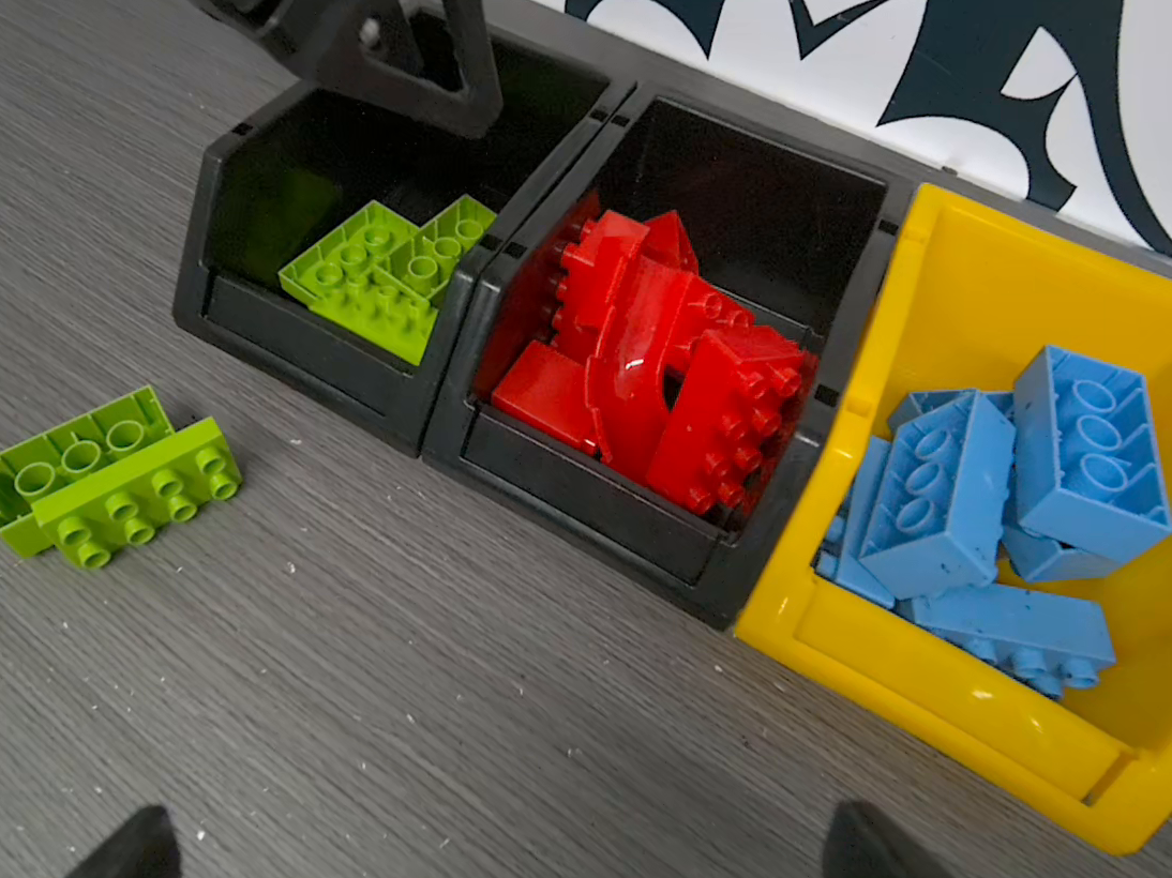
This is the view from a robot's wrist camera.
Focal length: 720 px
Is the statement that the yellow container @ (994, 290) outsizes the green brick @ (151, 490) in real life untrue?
no
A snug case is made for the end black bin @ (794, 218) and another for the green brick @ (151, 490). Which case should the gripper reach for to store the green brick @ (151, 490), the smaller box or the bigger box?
the smaller box
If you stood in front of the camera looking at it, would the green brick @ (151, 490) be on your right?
yes
